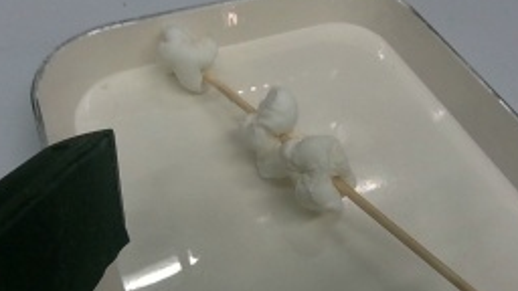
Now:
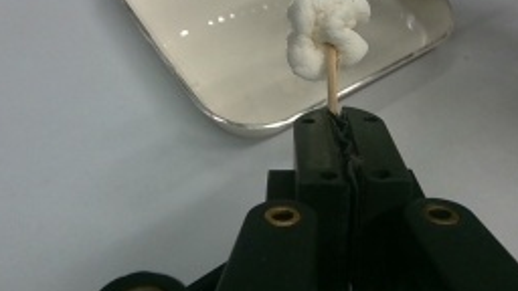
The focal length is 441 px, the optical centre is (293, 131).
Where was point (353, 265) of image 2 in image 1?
out of view
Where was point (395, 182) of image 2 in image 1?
on the gripper
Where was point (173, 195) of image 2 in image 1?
out of view
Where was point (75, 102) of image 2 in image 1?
out of view
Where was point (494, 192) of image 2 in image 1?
out of view
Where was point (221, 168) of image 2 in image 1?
out of view
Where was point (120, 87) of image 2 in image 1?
out of view
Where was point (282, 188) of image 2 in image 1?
on the gripper
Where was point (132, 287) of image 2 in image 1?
on the gripper
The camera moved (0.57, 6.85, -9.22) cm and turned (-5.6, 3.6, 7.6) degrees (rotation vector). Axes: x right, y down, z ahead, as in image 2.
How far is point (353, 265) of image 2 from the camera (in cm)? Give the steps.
Same point in image 1: out of view, so can't triangulate
Depth by eye ≈ 8.2 cm
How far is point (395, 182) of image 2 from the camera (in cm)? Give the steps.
Same point in image 1: it moves with the camera, so can't triangulate
Depth by eye ≈ 7.8 cm
